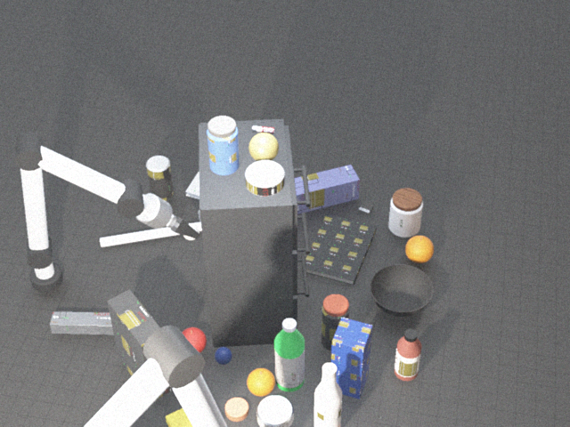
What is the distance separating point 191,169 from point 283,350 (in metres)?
0.837

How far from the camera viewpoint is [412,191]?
106.66 inches

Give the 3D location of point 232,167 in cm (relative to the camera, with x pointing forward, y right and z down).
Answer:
(221.2, -11.4, -10.0)

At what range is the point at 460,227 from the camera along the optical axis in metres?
2.772

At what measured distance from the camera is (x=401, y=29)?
3435 millimetres

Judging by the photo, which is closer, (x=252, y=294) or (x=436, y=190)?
(x=252, y=294)

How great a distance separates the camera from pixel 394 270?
260.4 centimetres

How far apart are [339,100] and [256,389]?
1147 millimetres

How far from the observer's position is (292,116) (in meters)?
3.115

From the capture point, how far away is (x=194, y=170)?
294.4 centimetres

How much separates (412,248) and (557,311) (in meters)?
0.399

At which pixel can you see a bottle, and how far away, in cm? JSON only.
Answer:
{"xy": [328, 399], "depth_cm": 219.6}

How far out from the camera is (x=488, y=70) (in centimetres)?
326.9

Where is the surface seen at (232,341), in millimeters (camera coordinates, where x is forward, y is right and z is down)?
(2475, -130, 313)

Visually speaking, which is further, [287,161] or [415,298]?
[415,298]

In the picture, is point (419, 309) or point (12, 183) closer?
point (419, 309)

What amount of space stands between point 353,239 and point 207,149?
601mm

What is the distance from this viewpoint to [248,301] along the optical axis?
237.2cm
